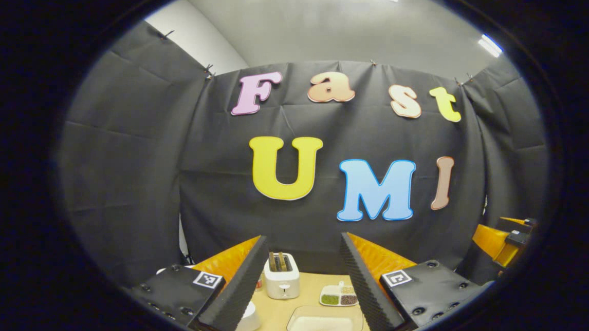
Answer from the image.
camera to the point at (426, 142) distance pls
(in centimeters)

53.4 centimeters

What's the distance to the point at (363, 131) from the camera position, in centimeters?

60.3 centimeters

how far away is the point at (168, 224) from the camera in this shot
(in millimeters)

562 millimeters

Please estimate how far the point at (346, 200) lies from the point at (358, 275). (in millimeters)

544 millimeters

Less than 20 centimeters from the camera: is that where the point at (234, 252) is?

yes

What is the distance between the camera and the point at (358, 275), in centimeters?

7.6 centimeters

